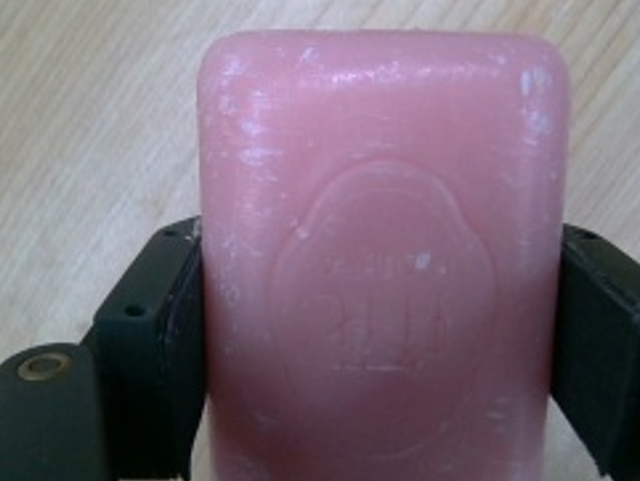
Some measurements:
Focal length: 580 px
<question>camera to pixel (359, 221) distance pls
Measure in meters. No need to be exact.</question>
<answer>Approximately 0.08 m</answer>
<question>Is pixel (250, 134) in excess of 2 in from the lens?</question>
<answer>Yes</answer>
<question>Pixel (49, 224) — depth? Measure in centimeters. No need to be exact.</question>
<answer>Approximately 15 cm</answer>
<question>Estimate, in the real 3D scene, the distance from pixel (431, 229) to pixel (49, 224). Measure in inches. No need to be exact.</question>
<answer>Approximately 4 in</answer>
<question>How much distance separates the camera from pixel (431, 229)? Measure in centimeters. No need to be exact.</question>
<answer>Approximately 8 cm</answer>
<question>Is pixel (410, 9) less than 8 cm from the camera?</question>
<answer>No</answer>
